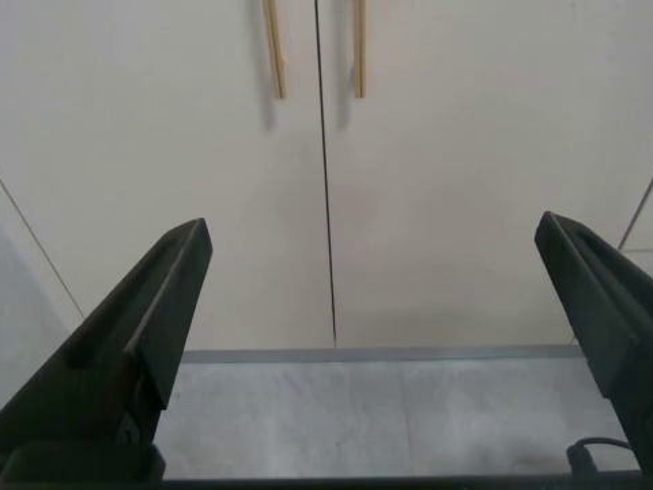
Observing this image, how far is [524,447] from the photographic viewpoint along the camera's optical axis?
2.234 feet

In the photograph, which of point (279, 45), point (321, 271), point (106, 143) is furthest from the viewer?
point (321, 271)

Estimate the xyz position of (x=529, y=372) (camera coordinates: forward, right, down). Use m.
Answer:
(0.767, 0.359, 0.225)

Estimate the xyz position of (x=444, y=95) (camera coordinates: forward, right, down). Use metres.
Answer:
(0.441, 0.117, -0.149)

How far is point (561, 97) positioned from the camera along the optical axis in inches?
17.27

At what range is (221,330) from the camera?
677 mm

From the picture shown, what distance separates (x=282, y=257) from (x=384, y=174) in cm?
17.6

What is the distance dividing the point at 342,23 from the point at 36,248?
46.8 centimetres

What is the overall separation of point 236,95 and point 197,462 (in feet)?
1.809

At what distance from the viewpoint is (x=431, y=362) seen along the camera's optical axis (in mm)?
785

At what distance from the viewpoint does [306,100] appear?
1.462 feet

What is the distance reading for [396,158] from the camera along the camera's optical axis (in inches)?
19.14

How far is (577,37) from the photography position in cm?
40.2

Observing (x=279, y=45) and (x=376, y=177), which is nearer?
(x=279, y=45)

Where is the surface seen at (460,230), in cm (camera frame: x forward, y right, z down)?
(55.0, 16.7, -1.8)

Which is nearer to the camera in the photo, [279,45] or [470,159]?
[279,45]

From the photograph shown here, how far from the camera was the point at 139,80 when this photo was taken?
1.438 ft

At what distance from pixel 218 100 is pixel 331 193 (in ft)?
0.517

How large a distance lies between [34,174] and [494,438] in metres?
0.734

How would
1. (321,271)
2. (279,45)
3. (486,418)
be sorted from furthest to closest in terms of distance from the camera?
(486,418) → (321,271) → (279,45)

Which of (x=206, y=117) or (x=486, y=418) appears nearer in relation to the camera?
(x=206, y=117)

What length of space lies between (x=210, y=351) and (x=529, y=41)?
0.659 meters

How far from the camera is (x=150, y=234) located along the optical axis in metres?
0.562
